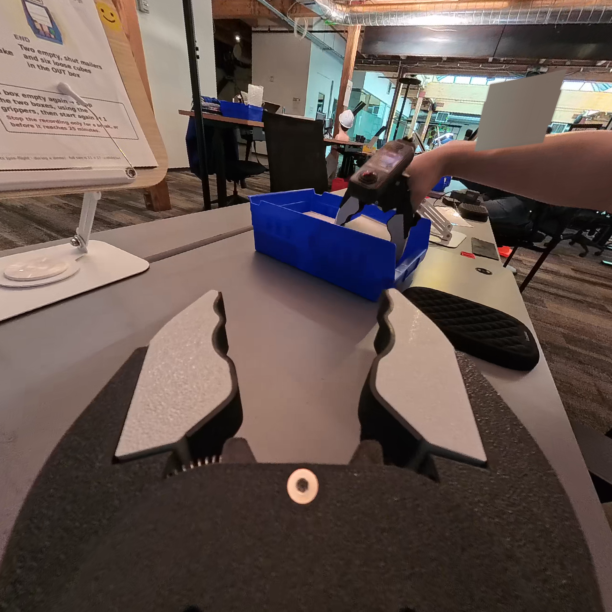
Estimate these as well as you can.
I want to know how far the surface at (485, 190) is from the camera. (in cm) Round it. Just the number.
188
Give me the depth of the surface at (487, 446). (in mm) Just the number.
60
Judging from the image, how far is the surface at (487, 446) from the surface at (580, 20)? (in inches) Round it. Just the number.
260
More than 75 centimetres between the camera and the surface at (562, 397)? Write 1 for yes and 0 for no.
1
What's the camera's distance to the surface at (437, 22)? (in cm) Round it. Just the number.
421
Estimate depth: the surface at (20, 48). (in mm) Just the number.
246
